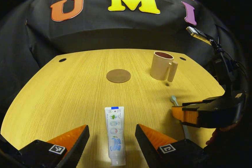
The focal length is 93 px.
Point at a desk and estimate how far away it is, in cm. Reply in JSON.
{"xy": [67, 87], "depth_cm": 29.3}
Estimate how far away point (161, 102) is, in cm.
23.2
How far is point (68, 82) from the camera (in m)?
0.317
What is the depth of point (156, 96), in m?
0.249
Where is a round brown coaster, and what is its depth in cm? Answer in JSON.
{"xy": [118, 75], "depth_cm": 32.6}
